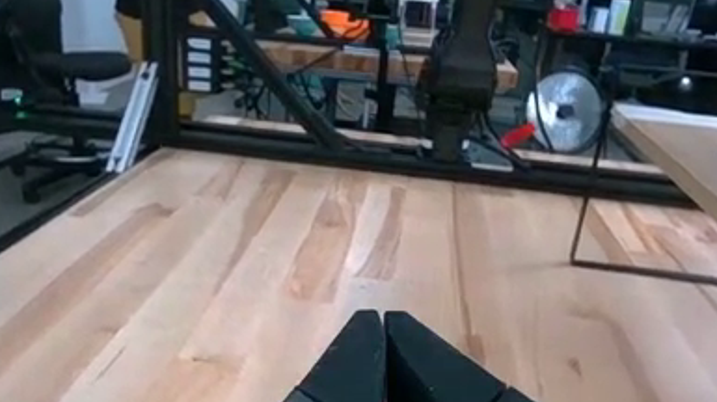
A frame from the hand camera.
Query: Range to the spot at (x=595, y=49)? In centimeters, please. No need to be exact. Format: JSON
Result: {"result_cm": 358}
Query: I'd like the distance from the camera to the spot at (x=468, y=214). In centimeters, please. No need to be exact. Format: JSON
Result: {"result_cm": 65}
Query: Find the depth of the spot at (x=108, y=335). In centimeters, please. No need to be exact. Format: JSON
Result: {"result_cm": 39}
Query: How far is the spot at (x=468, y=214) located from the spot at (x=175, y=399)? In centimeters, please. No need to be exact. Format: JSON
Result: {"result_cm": 40}
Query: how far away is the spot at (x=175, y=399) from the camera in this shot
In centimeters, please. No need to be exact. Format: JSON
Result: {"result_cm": 34}
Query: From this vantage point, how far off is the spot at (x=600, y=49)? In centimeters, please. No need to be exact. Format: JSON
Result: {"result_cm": 358}
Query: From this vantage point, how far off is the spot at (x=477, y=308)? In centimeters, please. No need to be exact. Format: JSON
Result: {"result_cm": 47}
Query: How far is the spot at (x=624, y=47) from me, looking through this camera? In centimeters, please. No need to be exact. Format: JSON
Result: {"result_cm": 355}
